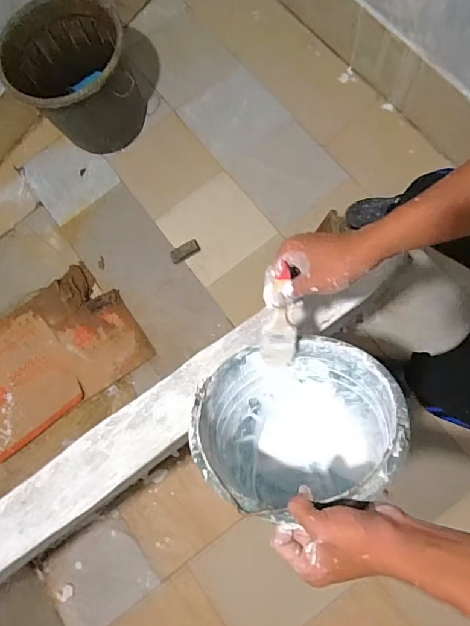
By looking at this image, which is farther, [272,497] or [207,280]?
[207,280]

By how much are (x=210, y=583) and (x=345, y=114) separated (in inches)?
60.06

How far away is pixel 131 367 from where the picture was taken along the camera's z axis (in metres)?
1.439

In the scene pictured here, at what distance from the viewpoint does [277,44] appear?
5.066 ft

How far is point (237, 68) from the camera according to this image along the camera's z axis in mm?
1570

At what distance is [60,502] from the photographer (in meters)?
0.771

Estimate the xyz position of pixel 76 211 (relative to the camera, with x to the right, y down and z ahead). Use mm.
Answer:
(-575, -374, 1602)

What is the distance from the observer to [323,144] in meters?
1.507

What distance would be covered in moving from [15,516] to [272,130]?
1.304m

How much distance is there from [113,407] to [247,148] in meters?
0.941

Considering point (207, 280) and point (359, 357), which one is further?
point (207, 280)

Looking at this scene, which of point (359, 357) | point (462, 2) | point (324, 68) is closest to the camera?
point (359, 357)

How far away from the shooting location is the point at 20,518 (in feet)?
2.556

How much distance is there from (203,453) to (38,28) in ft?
4.866

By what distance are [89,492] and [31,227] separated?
1.162 meters

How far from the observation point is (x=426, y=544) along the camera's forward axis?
1.340ft

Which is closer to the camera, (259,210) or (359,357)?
(359,357)

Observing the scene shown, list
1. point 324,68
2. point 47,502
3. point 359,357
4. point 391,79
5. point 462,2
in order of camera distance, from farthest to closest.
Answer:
point 324,68 → point 391,79 → point 462,2 → point 47,502 → point 359,357

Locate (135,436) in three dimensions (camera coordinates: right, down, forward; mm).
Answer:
(-169, 205, 780)

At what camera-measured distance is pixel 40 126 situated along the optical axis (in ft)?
5.375

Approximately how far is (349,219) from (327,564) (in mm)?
1005

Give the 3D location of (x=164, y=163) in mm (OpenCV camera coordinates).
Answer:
(-258, -549, 1605)

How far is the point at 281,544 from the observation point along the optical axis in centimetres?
47.1
